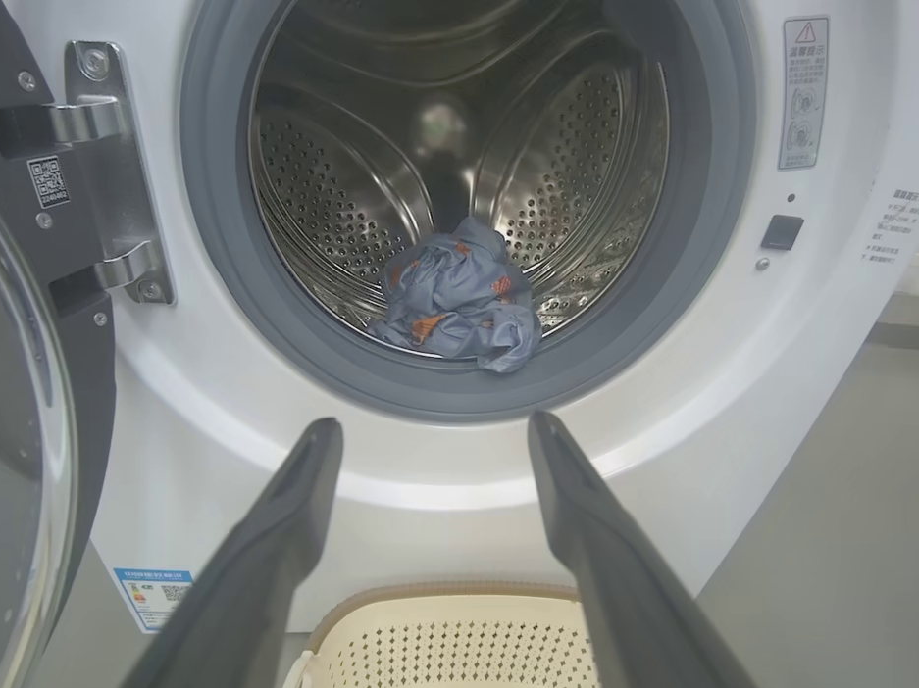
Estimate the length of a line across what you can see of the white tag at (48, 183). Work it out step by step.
True size ≈ 2.0 cm
Endpoints: (41, 158), (55, 205)
Apparent size = sqrt((55 - 41)^2 + (205 - 158)^2) = 49 px
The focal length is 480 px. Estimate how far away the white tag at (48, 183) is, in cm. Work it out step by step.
Depth = focal length * true size / apparent size = 480 * 2.0 / 49 = 19.6 cm
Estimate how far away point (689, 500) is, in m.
0.400
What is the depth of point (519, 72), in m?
0.494
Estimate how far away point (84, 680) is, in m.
0.426
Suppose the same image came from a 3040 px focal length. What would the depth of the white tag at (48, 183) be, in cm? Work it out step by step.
Depth = focal length * true size / apparent size = 3040 * 2.0 / 49 = 124.1 cm
